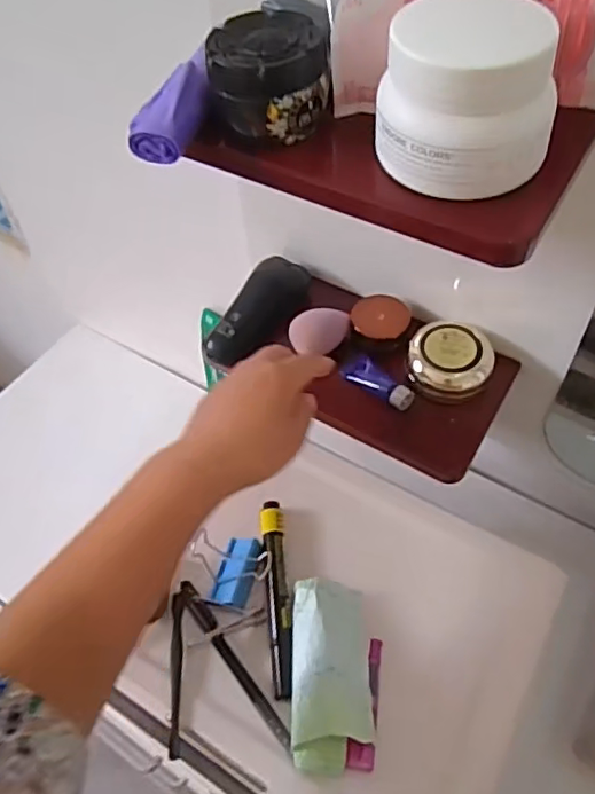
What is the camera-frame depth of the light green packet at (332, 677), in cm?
42.8
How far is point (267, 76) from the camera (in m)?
0.35
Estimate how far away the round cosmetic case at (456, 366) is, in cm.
54.6
